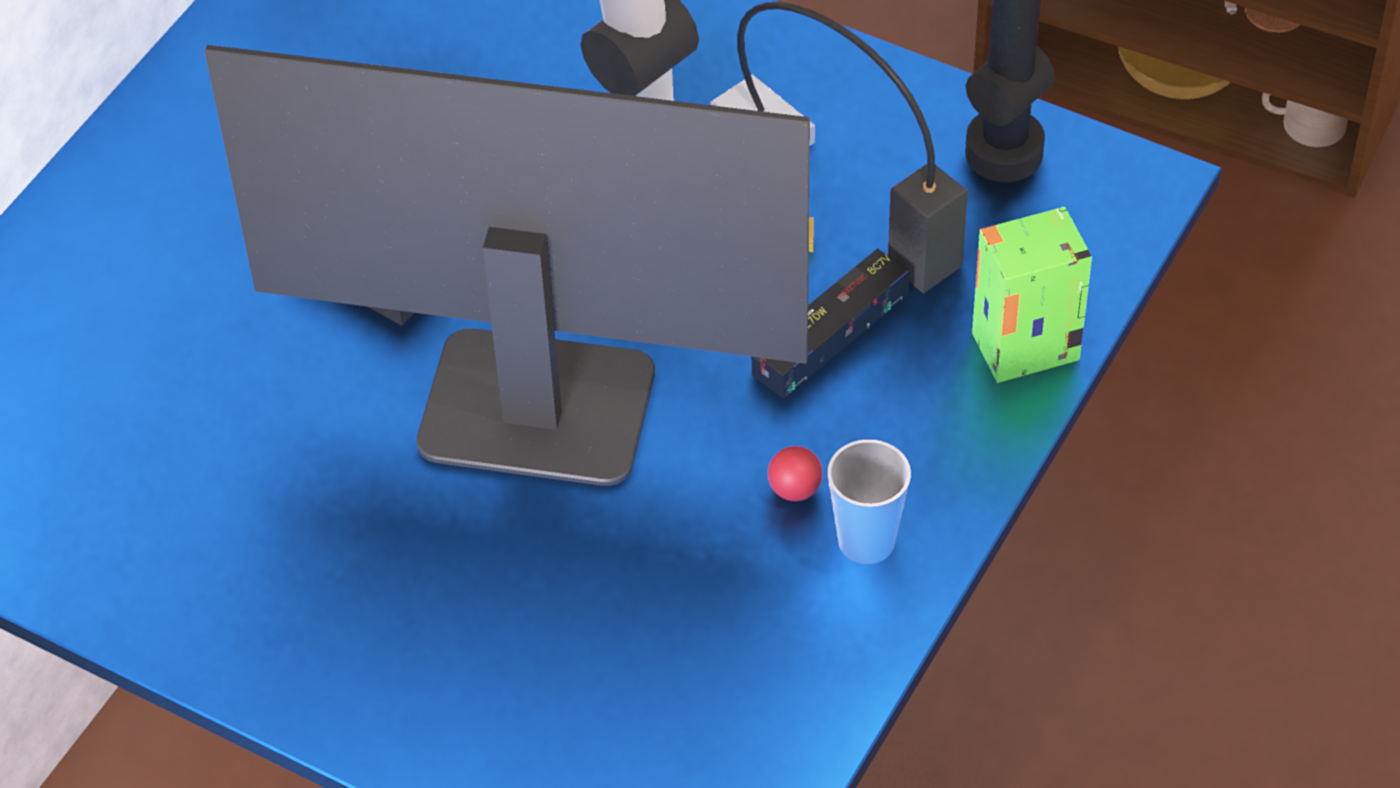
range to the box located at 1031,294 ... 3.08m
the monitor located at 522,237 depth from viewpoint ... 2.94m
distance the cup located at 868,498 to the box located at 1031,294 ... 0.26m
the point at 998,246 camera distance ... 3.07m
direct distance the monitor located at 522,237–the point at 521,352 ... 0.15m
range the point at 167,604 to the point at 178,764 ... 0.96m
